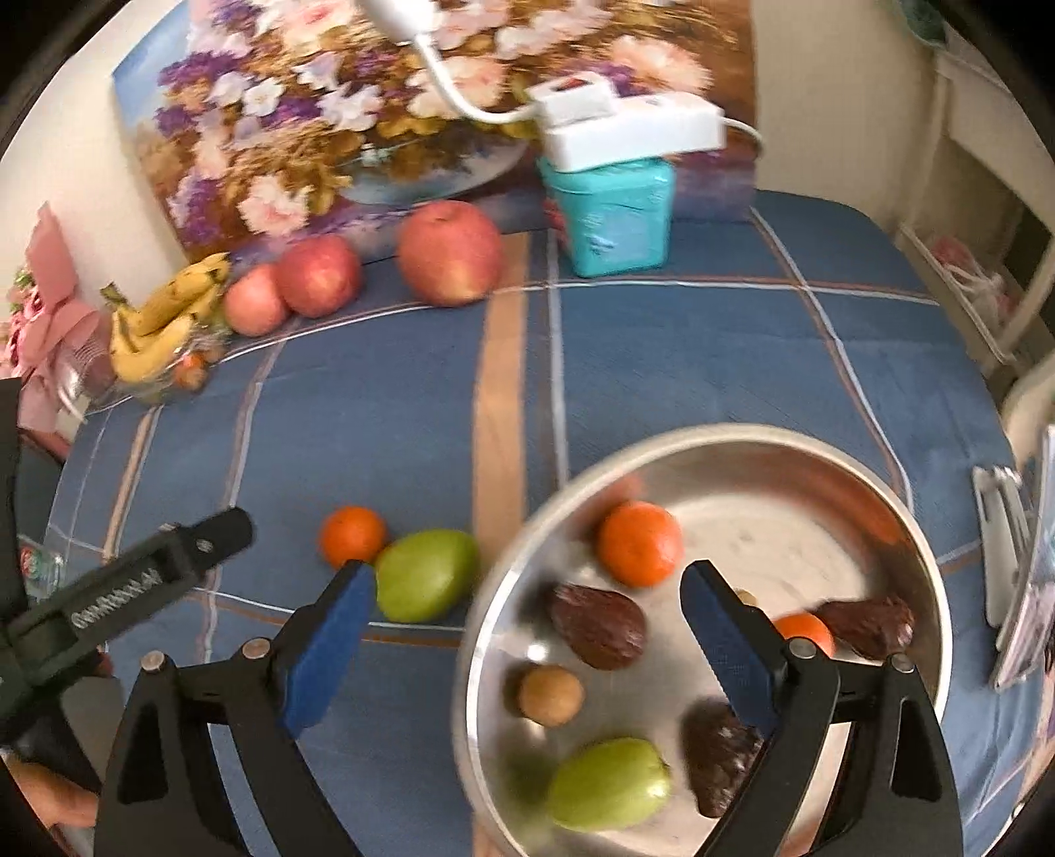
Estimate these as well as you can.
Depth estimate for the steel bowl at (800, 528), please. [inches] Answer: 6.5 in
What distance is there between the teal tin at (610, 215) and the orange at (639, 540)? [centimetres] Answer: 20.0 cm
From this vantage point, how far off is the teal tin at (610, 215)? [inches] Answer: 8.8 in
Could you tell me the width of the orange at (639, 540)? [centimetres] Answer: 3.5 cm
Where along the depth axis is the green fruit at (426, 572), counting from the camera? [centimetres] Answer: 16.4 cm
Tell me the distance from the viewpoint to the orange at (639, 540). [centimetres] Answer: 15.5 cm
